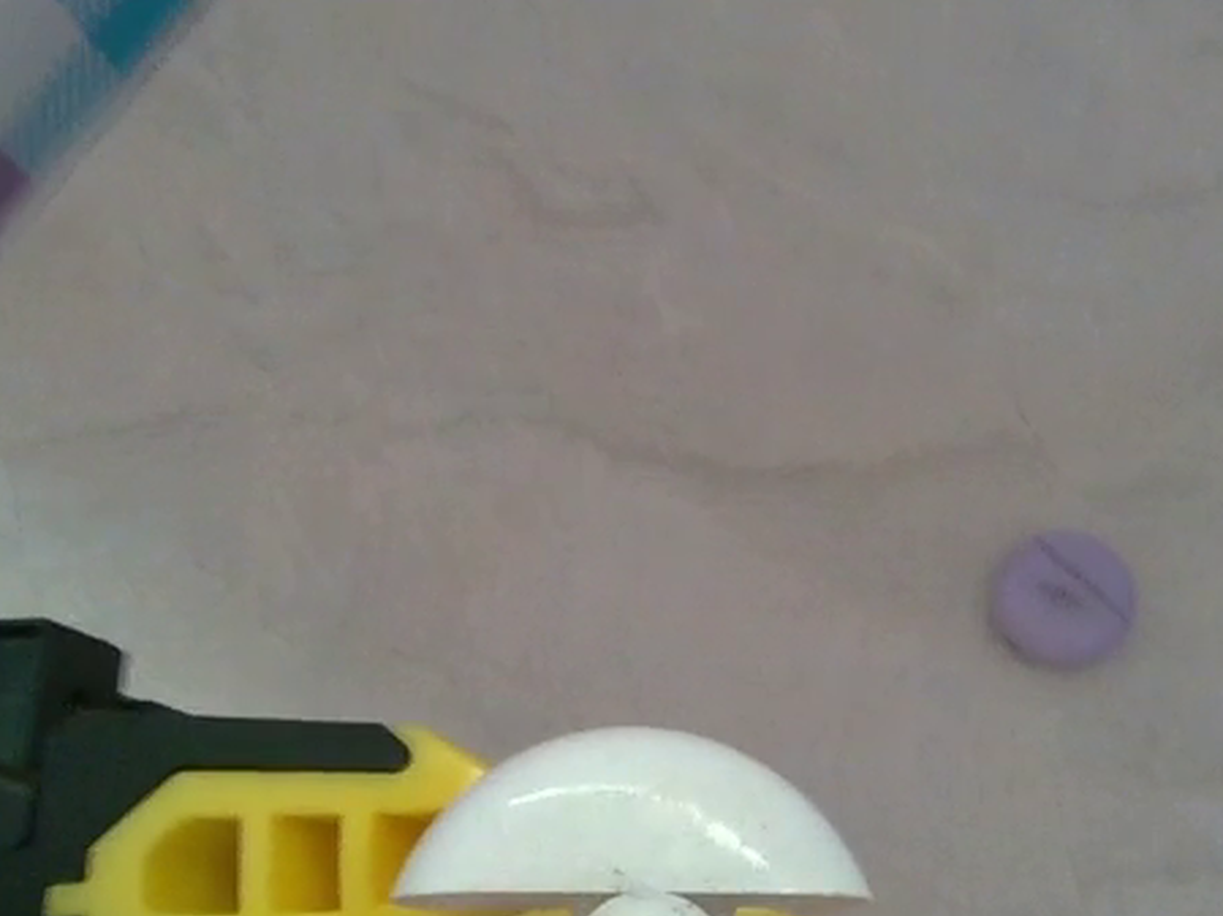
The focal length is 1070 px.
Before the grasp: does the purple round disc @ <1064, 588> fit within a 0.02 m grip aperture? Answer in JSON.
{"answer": false}
